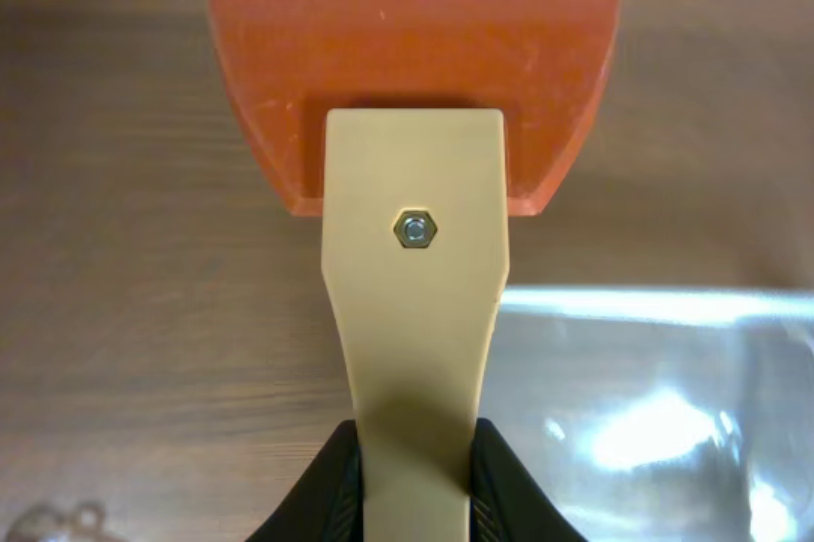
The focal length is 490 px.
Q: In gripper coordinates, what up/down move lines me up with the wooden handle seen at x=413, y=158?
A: 0.054 m up
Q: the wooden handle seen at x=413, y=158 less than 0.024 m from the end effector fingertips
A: nope
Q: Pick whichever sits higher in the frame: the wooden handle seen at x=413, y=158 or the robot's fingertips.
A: the wooden handle seen at x=413, y=158
